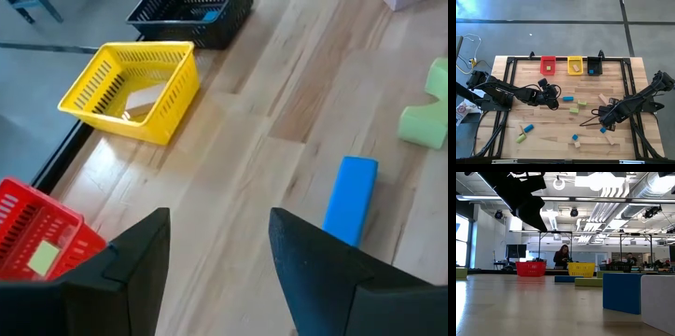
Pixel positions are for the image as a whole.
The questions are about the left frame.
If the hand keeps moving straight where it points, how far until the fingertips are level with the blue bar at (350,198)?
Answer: Approx. 0.102 m.
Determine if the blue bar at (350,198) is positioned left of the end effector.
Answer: No.
